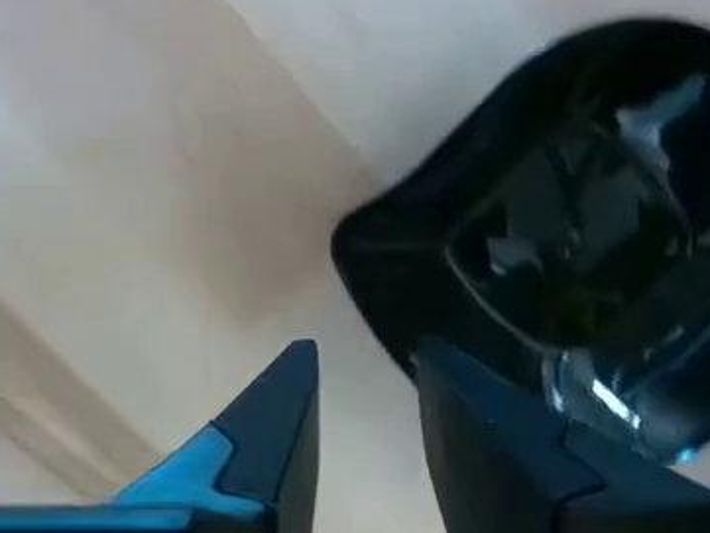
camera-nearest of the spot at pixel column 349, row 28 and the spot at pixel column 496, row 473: the spot at pixel column 496, row 473
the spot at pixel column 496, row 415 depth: 79 mm
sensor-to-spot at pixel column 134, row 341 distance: 133 mm
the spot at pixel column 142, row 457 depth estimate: 140 mm
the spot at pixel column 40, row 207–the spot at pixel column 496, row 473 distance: 97 mm
